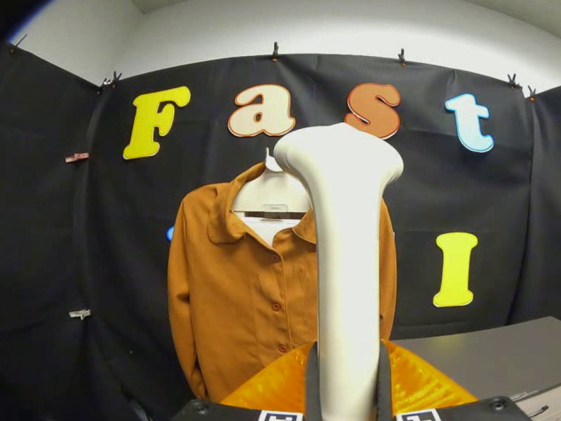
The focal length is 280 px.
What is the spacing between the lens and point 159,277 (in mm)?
875

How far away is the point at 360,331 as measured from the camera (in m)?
0.104

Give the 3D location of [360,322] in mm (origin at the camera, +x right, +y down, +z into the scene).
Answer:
(32, 55, 106)

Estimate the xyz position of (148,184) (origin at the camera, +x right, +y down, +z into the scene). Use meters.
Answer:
(-0.485, -0.109, 0.920)

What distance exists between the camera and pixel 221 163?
917 mm

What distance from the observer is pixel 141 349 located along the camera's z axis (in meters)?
0.892

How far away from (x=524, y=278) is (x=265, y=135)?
1.180 meters

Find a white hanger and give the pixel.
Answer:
[270, 192]

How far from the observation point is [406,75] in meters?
0.865

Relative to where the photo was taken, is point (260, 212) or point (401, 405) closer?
point (401, 405)

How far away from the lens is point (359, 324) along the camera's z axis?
10.6 cm

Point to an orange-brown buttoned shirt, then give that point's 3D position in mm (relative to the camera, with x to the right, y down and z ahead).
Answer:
(243, 298), at (-73, 176, 473)

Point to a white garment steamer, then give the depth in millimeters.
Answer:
(345, 264), 116 millimeters

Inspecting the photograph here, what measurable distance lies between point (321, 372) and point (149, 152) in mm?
1033

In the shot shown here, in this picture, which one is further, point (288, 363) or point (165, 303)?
point (165, 303)

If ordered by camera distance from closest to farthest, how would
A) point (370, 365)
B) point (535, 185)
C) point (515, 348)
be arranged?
1. point (370, 365)
2. point (515, 348)
3. point (535, 185)

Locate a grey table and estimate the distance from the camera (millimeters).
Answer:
(523,362), 303 millimeters

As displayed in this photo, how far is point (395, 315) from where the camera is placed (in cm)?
83.8

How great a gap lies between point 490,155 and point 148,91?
1.409m

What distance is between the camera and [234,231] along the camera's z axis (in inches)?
18.57

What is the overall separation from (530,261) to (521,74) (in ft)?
3.469
